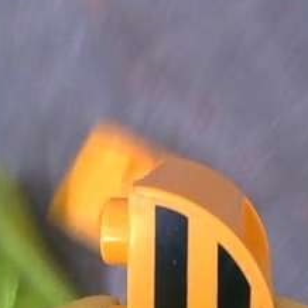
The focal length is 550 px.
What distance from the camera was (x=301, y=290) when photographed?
19.0 centimetres

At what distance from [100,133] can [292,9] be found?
0.088 meters

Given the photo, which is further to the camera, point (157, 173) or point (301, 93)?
point (301, 93)

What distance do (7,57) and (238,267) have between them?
0.547 feet

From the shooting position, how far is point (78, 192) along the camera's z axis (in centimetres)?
18.4

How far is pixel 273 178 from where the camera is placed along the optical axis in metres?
0.197

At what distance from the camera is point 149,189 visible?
6.9 cm

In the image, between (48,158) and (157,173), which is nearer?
(157,173)

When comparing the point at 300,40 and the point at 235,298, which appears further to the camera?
the point at 300,40

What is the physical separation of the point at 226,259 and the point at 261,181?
0.134 metres

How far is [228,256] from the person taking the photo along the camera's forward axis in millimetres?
67

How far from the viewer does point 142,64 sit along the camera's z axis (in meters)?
0.208

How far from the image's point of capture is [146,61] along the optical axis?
208mm

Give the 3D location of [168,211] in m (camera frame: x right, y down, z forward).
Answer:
(0.002, 0.007, 0.068)

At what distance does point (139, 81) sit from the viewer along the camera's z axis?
0.207m

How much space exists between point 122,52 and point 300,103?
6.9 cm

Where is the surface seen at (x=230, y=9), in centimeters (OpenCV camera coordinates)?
(3.0, -5.6, 20.9)

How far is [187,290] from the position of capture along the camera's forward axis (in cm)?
6.9

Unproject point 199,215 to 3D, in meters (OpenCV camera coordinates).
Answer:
(0.006, 0.007, 0.067)

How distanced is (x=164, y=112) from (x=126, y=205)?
5.25 inches

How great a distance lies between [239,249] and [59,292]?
0.118 metres
